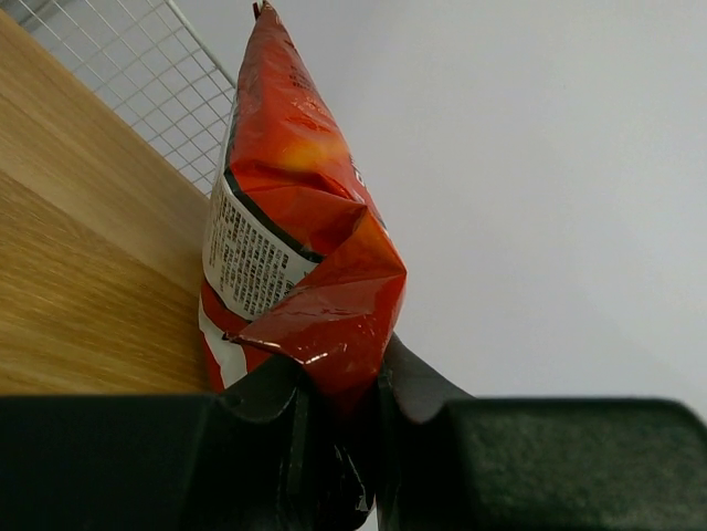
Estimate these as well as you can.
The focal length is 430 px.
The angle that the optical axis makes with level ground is 13°.
